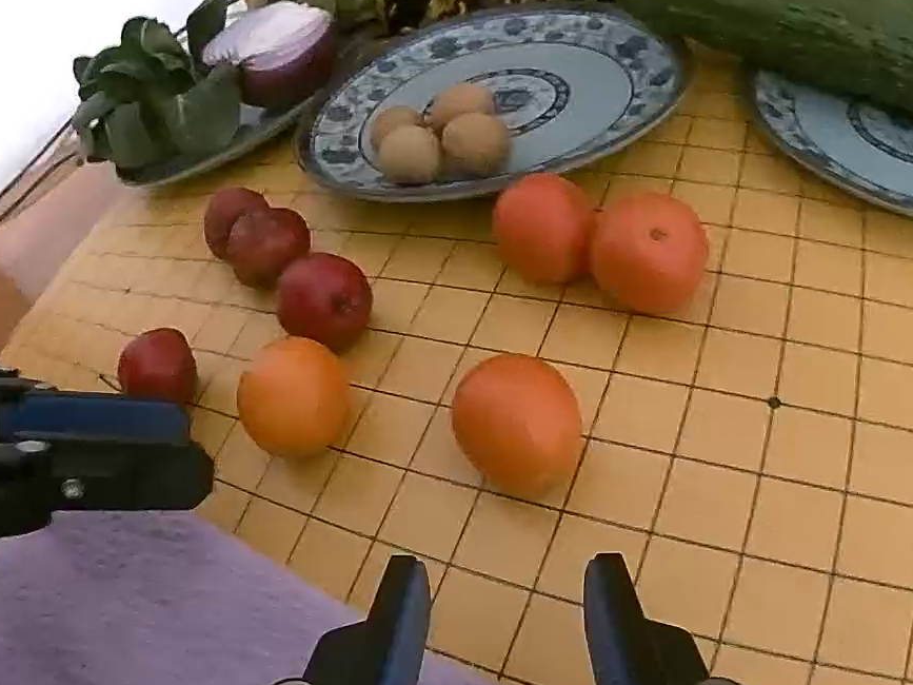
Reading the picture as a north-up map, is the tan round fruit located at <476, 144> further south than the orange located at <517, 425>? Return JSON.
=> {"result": "no"}
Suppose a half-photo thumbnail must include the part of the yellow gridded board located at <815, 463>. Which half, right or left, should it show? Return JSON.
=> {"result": "right"}
